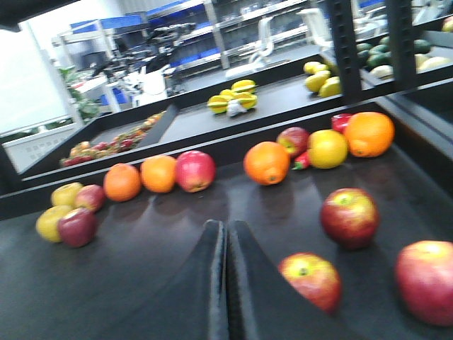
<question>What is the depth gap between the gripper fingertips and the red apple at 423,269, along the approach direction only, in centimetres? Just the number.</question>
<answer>18.0</answer>
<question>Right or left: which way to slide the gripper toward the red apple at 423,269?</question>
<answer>right</answer>
